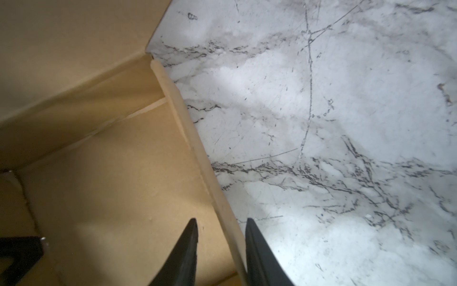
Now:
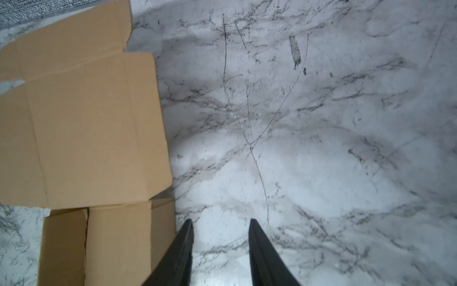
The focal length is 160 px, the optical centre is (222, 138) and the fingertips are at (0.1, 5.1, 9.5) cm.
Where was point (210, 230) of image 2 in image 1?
[215, 139]
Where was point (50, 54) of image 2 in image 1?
out of view
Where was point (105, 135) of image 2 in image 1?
out of view
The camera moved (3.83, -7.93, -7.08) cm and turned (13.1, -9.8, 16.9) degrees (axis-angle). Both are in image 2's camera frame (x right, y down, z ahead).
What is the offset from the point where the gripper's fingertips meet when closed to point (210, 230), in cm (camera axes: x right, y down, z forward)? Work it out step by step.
Same point in image 1: (215, 139)
Lens distortion: small, but non-square pixels can throw off triangulation
Depth ≈ 20.4 cm
Right of the camera ≈ -1.6 cm
Down from the camera ≈ 10.9 cm
Offset = (right, down, depth) - fingertips = (-1.6, 10.9, 20.4) - (0.1, 5.1, 9.5) = (-1.7, 5.8, 10.9) cm
Would closing now pinch that exact spot? no
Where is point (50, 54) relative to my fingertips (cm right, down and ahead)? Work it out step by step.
Same point in image 1: out of view, so can't triangulate
Depth ≈ 17.5 cm
Right of the camera ≈ -18.9 cm
Down from the camera ≈ -8.6 cm
Offset = (right, down, depth) - fingertips = (-18.9, -8.6, 17.5) - (0.1, 5.1, 9.5) = (-19.0, -13.7, 8.0) cm
Would closing now pinch that exact spot? no
